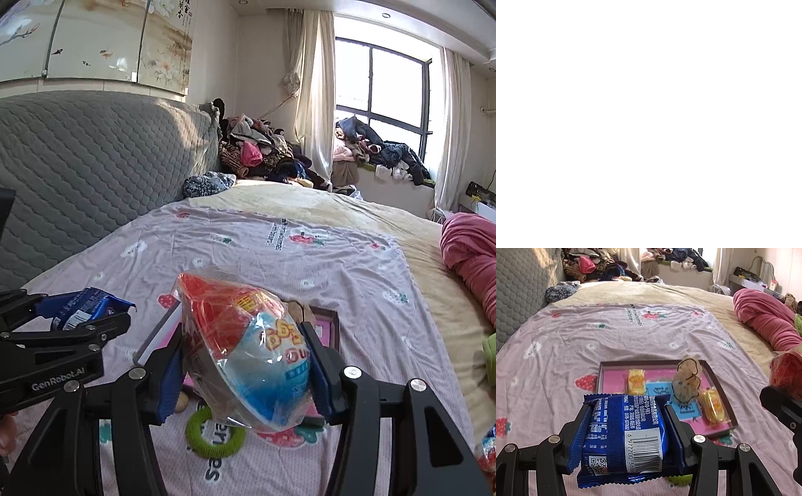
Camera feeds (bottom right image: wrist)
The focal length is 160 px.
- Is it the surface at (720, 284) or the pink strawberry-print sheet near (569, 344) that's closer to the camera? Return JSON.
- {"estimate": "pink strawberry-print sheet near (569, 344)"}
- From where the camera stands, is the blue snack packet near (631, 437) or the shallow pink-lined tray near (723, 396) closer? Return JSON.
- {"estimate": "blue snack packet"}
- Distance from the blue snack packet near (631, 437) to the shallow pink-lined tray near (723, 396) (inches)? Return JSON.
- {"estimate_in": 13.5}
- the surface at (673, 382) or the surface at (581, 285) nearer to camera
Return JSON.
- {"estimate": "surface at (673, 382)"}
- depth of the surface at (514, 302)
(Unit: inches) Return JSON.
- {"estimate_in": 21.3}
